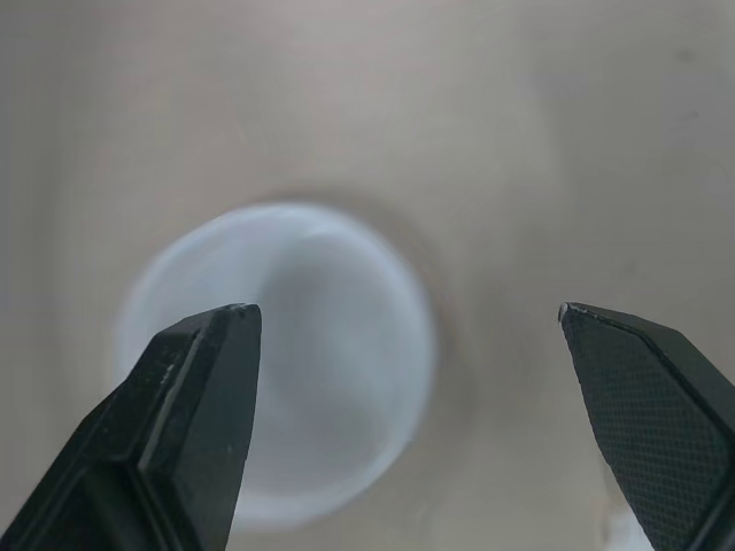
Q1. the depth at the point at (377,227)? Reply in plain English.
A1. I'd estimate 11.2 cm.

Q2. Please compute the straight-line distance between the point at (391,522) and the point at (318,489). Reply in plain English.
A2. Just about 1.7 cm.

Q3. How far does the point at (237,348) lie from the point of view of this shot? Reply in plain English.
A3. It's 8.2 cm away.

Q4. Please tell me the depth of the point at (318,489) as seen from the camera. Reply in plain English.
A4. Approximately 9.7 cm.

Q5. Measure the point at (237,348) to the point at (445,468), straight line. Reply in plain English.
A5. About 5.2 cm, straight-line.

Q6. Camera-to-point at (391,522) range? Reply in plain English.
A6. Estimated at 9.3 cm.

Q7. Work out how far the point at (385,411) is from the point at (464,320). Reply in plain English.
A7. About 2.8 cm.

